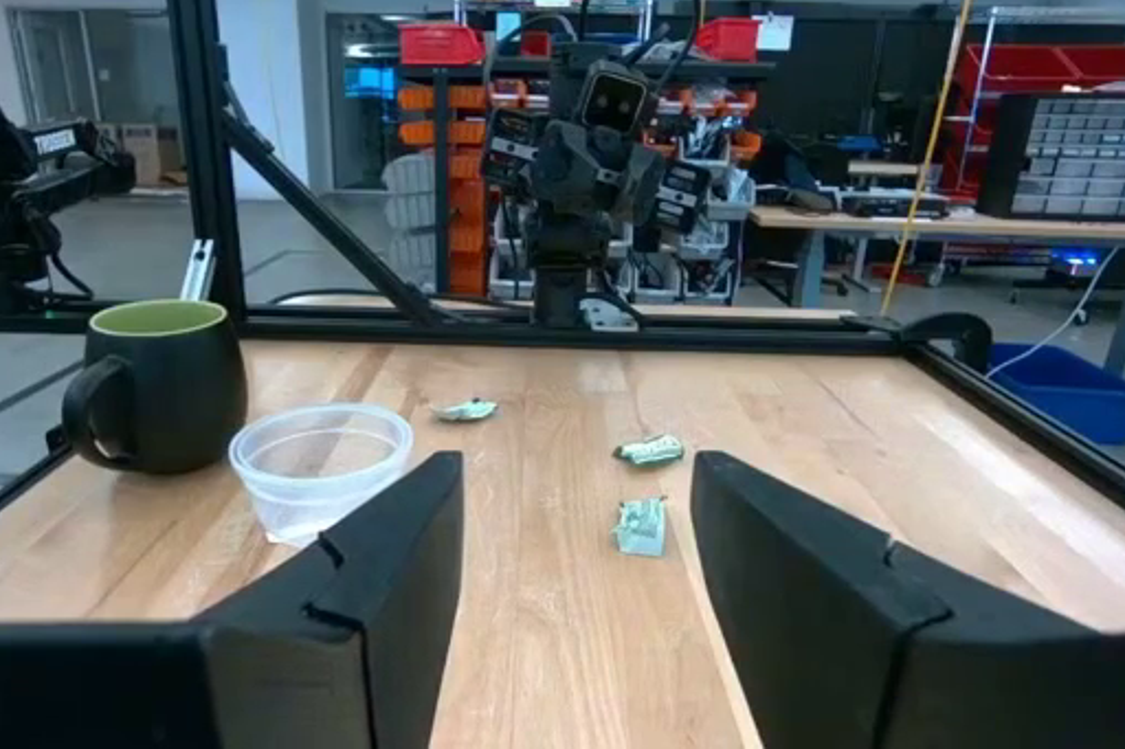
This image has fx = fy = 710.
A card covers exactly one half of the image, left or right. Which half must it be if the dark green mug is hidden?
left
Which direction of camera yaw, left or right, would take the handle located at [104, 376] farther from the middle of the image?
right
